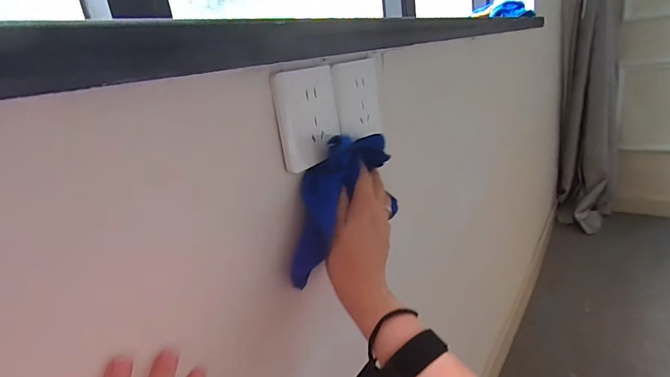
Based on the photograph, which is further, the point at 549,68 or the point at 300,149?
the point at 549,68

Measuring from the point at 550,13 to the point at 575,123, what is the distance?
47.3 centimetres

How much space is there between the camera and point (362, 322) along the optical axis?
32.7cm

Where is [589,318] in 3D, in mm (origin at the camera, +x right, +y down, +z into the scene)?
(740, 376, 1157)

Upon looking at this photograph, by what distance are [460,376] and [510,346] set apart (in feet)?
3.222

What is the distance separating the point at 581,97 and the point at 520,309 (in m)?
0.978

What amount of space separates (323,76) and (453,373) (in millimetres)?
273

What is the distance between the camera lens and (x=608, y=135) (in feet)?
5.351

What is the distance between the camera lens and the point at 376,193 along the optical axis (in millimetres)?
380

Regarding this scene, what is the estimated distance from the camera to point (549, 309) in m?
1.221

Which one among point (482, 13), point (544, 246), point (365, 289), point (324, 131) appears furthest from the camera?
point (544, 246)

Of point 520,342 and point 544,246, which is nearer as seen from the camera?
point 520,342

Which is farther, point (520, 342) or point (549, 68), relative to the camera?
point (549, 68)

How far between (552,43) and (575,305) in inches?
43.09

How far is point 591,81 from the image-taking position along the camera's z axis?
162.7 cm

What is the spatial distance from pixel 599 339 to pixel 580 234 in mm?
665

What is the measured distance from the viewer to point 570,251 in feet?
4.827

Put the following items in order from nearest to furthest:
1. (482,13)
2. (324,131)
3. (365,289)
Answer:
(365,289) < (324,131) < (482,13)

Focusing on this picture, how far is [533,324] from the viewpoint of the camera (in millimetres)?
1184

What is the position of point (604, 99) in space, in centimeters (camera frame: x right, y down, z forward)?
(109.7, -36.0, 161.8)

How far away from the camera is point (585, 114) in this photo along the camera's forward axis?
1660 mm

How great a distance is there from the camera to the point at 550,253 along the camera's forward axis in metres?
1.533

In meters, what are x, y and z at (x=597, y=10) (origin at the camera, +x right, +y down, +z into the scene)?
(1.030, -0.700, 1.563)
